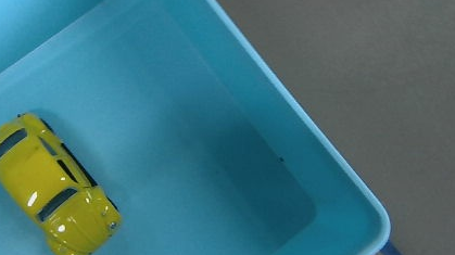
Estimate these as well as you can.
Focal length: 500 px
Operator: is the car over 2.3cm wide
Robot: Yep.
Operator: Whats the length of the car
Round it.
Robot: Somewhere around 11cm.
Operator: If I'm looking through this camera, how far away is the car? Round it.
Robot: Roughly 33cm from the viewpoint.
